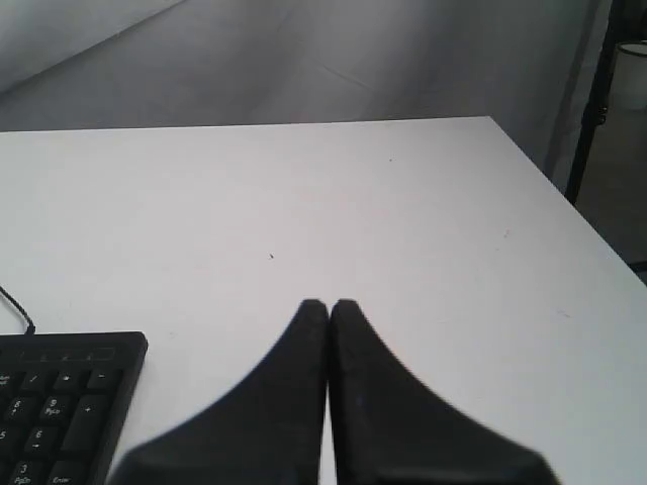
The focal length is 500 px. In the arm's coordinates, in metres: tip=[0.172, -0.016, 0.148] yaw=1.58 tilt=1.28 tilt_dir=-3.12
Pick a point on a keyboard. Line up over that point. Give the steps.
Keyboard: at (61, 405)
Going straight down, the gripper lands: below the picture
Gap right in the picture ~ -0.139 m
Gap up in the picture ~ 0.079 m
Picture right, in the arm's axes = (cos(yaw), sin(yaw)) = (cos(1.58), sin(1.58)) = (-0.009, 1.000)
Picture up, in the arm's axes = (-sin(yaw), cos(yaw)) = (-1.000, -0.009)
Move = gap right * picture right + gap up * picture up = -0.139 * (-0.009, 1.000) + 0.079 * (-1.000, -0.009) = (-0.078, -0.140) m
New position = tip + move = (0.172, -0.016) + (-0.078, -0.140) = (0.094, -0.156) m
Length of the move = sqrt((-0.078)**2 + (-0.140)**2) = 0.160 m
Lined up before moving (within 0.02 m)? 0.160 >= 0.02, so no
